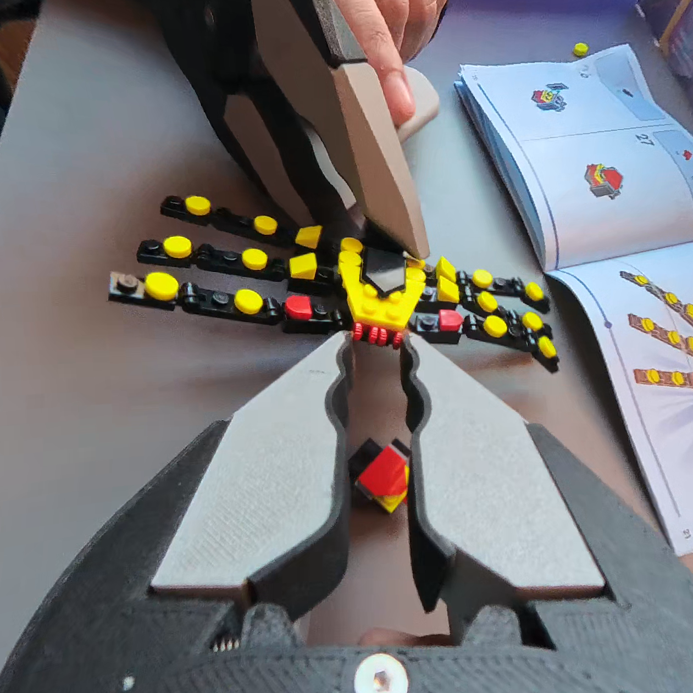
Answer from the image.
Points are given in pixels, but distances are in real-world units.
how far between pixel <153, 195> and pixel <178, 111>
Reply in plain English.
The vector from pixel <153, 195> to pixel <178, 111> has a length of 5.8 centimeters.

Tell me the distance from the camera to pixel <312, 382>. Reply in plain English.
Measured from the camera, pixel <312, 382> is 10.9 centimeters away.

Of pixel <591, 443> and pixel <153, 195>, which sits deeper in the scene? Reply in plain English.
Of the two, pixel <591, 443> and pixel <153, 195>, the farther is pixel <153, 195>.

